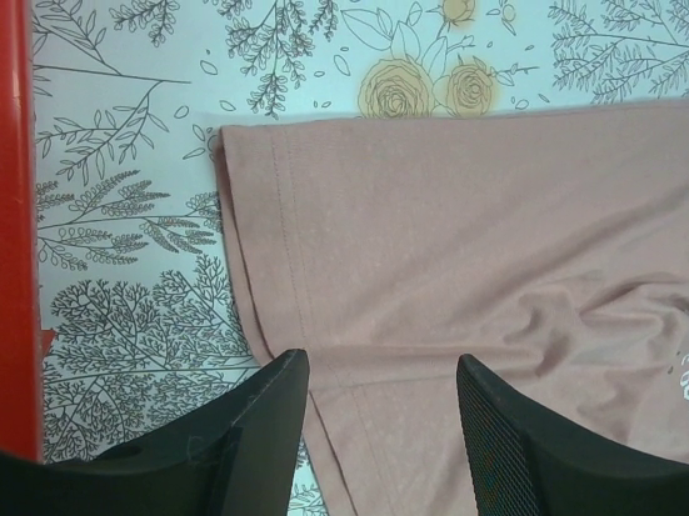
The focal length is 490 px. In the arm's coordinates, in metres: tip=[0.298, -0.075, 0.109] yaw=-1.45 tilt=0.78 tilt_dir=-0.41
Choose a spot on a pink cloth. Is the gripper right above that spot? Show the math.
Pink cloth: at (599, 250)
Where the gripper would land: (292, 302)
Offset right in the image ≈ 0.192 m
Offset up in the image ≈ 0.016 m
Image right, in the arm's axes = (cos(yaw), sin(yaw)) = (cos(-1.45), sin(-1.45)) = (0.121, -0.993)
Image up, in the arm's axes = (-sin(yaw), cos(yaw)) = (0.993, 0.121)
Move = offset right * image right + offset up * image up = 0.192 * (0.121, -0.993) + 0.016 * (0.993, 0.121) = (0.039, -0.189) m
New position = tip + move = (0.298, -0.075) + (0.039, -0.189) = (0.337, -0.264) m
Distance to move = sqrt(0.039^2 + (-0.189)^2) = 0.193 m
Lined up (within 0.02 m)? 0.193 >= 0.02, so no
